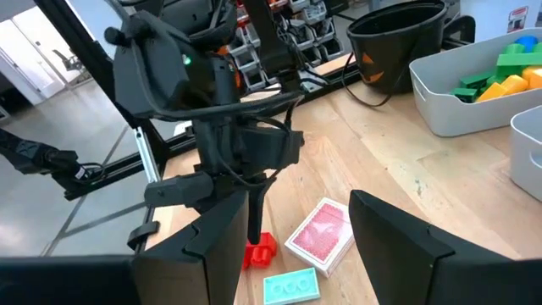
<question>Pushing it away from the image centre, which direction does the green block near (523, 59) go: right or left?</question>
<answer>right</answer>
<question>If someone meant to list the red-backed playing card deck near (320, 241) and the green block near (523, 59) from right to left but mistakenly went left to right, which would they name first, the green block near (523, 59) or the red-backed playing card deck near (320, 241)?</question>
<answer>the red-backed playing card deck</answer>
